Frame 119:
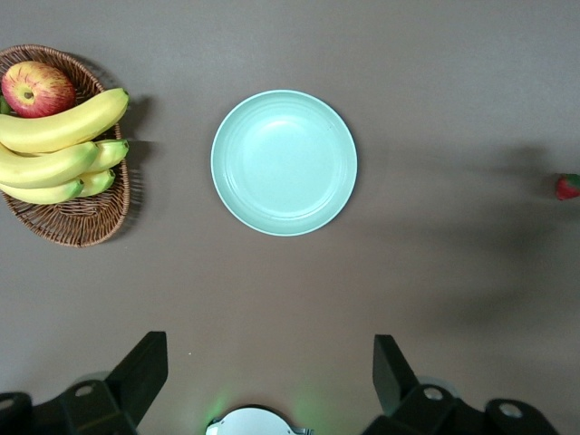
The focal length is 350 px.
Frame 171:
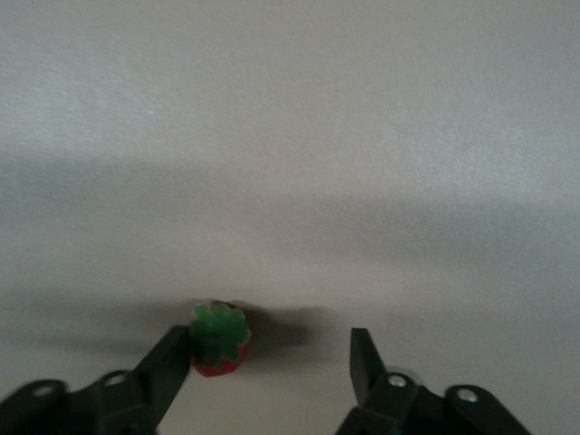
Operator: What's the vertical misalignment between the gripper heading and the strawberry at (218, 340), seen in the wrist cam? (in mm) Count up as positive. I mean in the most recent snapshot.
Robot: 13
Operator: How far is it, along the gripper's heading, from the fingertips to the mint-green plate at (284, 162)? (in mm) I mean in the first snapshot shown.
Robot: 344
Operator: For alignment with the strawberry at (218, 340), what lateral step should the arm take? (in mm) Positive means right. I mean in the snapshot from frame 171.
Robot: -21
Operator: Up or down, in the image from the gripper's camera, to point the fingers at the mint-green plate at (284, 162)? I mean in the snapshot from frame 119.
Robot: up
